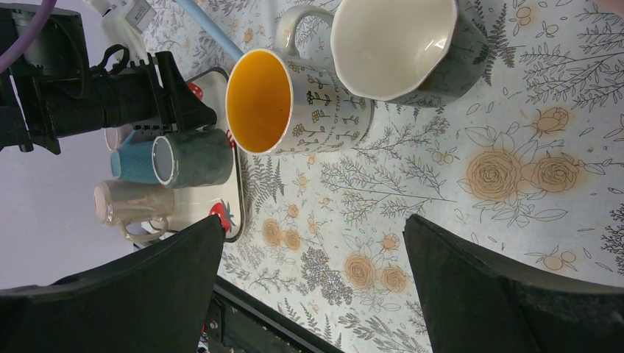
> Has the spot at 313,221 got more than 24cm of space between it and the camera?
yep
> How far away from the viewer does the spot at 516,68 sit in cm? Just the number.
24.1
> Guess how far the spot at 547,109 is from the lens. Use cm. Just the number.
23.1
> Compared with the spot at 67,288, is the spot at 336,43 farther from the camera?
yep
